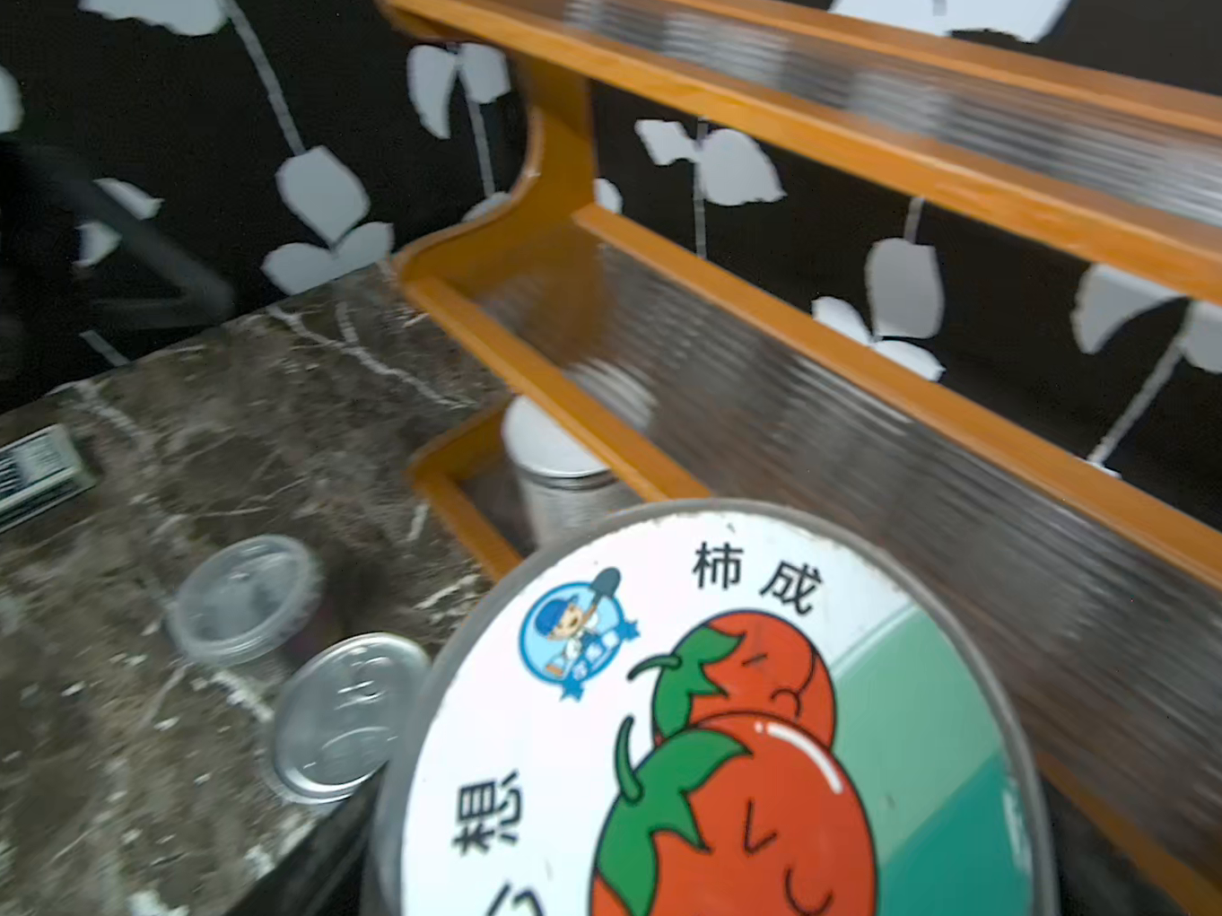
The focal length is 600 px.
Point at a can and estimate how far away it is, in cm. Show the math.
Pixel: (714, 745)
Edges: (410, 726), (1019, 726)
Size in pixels = 1019 - 410 = 609 px
True size ≈ 8.0 cm
Depth = focal length * true size / size in pixels = 600 * 8.0 / 609 = 7.9 cm
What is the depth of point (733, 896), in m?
0.07
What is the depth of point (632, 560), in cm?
9.5
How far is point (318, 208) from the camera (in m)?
0.67
